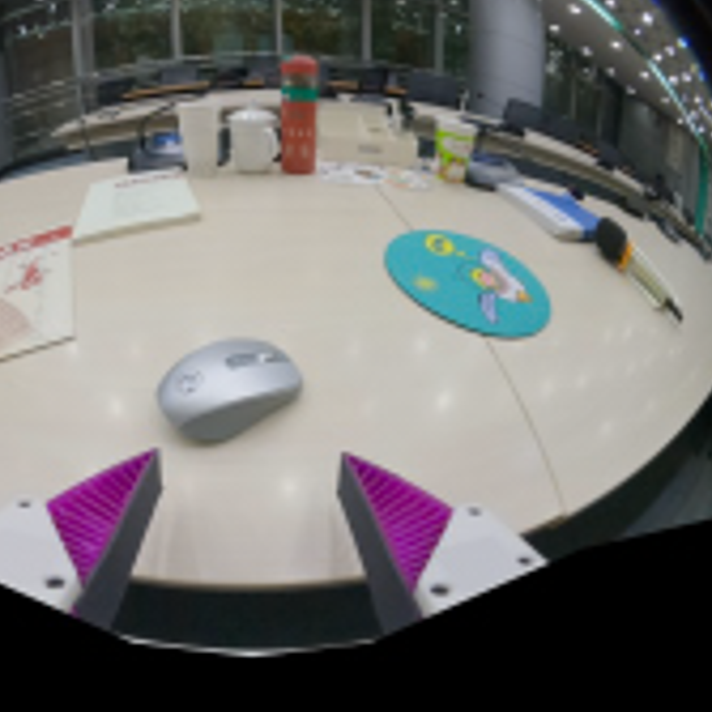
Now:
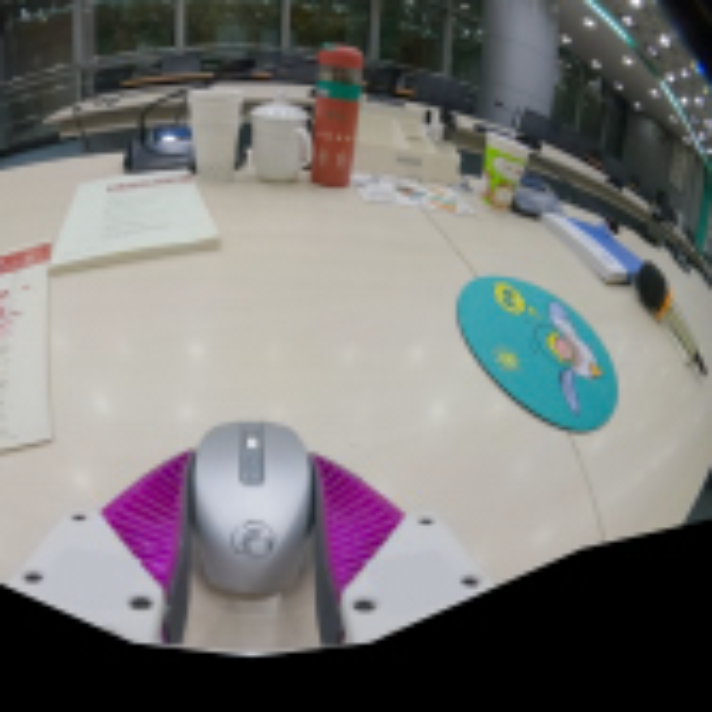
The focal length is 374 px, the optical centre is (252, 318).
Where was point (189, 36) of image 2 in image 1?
[186, 46]
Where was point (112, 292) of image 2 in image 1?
[121, 252]
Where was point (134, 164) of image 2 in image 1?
[136, 165]
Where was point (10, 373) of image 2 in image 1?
[45, 304]
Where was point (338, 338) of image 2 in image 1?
[283, 271]
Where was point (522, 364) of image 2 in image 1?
[440, 287]
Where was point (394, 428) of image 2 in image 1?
[316, 321]
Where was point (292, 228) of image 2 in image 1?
[260, 205]
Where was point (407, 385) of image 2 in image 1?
[331, 297]
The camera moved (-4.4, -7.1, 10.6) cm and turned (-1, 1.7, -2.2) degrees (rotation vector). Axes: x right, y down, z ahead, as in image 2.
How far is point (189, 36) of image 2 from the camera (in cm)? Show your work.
Match in image 1: (186, 46)
Lens distortion: too large to triangulate
Estimated depth ~ 381.7 cm
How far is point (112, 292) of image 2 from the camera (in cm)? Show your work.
Match in image 1: (121, 252)
Lens distortion: too large to triangulate
Estimated depth ~ 32.4 cm
